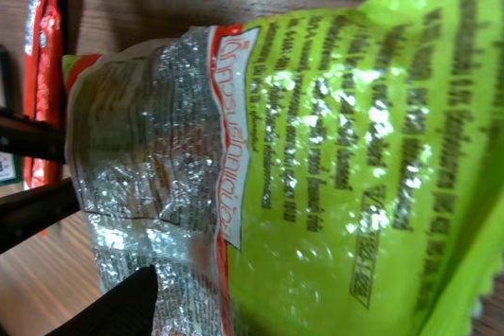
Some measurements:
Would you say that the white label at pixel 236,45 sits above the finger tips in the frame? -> Yes.
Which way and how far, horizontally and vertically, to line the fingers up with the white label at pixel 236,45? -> Translate 0.2 cm left and 6.7 cm up.
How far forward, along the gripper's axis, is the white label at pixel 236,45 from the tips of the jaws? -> 1.2 cm forward.
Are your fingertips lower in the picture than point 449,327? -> No.
